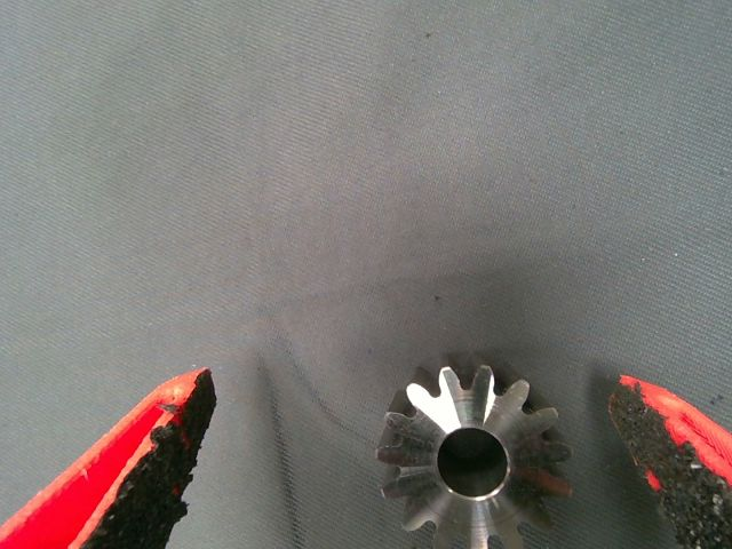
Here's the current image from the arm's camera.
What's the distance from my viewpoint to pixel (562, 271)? 12.0 cm
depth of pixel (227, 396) 13.5 cm
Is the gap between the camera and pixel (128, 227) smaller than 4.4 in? No
